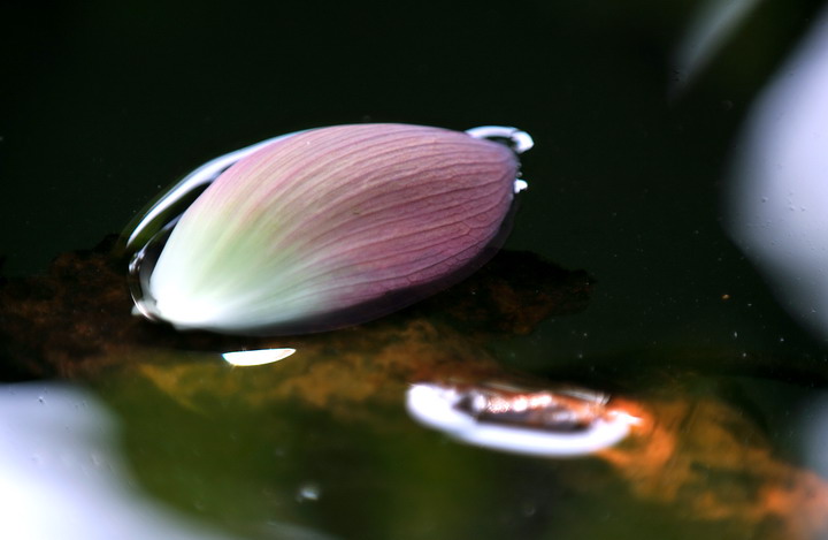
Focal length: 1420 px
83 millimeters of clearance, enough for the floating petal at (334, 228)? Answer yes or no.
yes
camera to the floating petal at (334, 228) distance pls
0.27 meters
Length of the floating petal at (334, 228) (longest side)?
0.08 meters
